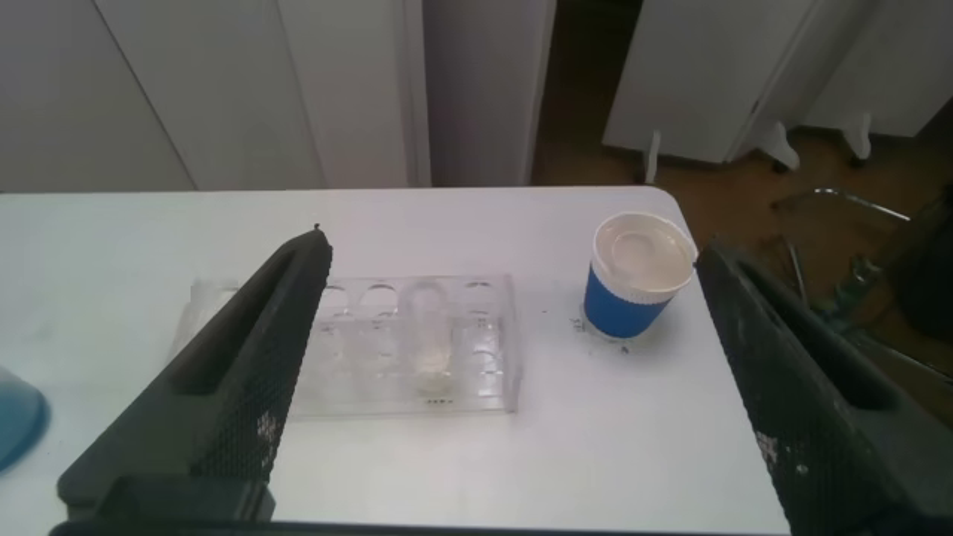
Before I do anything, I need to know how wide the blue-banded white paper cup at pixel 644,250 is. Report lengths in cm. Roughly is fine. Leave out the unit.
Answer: 7
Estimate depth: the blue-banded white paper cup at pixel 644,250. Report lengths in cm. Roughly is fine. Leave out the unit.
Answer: 35
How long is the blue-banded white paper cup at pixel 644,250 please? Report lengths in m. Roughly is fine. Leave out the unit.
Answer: 0.10
